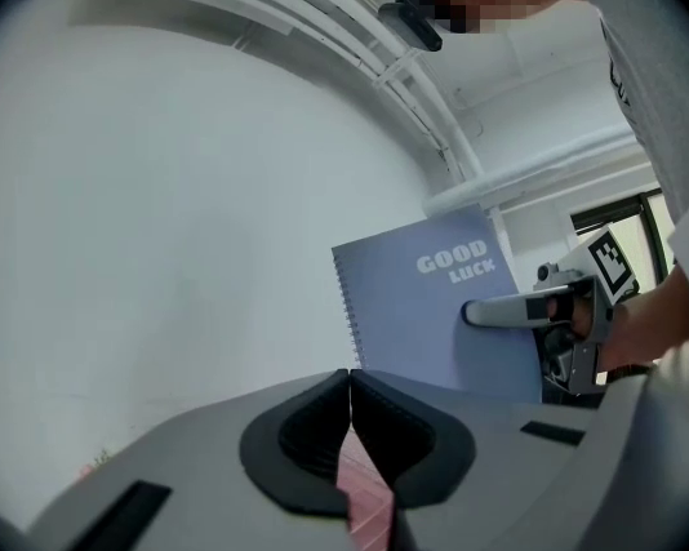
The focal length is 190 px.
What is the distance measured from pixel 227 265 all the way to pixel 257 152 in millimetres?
417

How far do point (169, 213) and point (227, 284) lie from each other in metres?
0.24

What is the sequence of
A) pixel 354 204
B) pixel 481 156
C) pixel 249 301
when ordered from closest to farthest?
1. pixel 249 301
2. pixel 354 204
3. pixel 481 156

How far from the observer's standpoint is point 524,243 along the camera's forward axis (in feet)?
4.26

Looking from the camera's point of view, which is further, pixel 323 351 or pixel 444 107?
pixel 444 107

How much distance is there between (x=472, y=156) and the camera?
44.67 inches

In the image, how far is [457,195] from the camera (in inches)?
49.13

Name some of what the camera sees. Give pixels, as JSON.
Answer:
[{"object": "notebook", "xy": [429, 315]}]

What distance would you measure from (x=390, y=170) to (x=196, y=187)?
114.4 centimetres

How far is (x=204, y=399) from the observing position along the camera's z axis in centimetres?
35.6

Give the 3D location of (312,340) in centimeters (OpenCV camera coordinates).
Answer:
(-10.0, 20.5, 59.6)

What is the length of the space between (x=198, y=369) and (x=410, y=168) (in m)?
1.81

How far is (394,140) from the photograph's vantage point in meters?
1.39

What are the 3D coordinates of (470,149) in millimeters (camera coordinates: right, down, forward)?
(932, -941, 1148)

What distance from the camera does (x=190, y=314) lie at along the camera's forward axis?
15.15 inches

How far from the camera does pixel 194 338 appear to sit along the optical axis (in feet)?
1.24

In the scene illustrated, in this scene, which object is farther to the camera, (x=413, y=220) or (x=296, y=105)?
(x=413, y=220)

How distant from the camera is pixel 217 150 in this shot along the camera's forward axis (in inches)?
19.09
